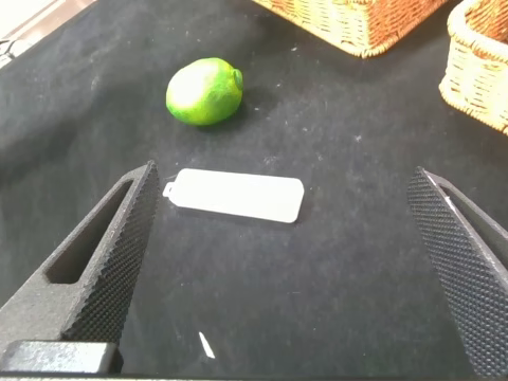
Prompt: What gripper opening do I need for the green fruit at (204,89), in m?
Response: about 0.074 metres

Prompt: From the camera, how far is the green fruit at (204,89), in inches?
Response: about 13.0 inches

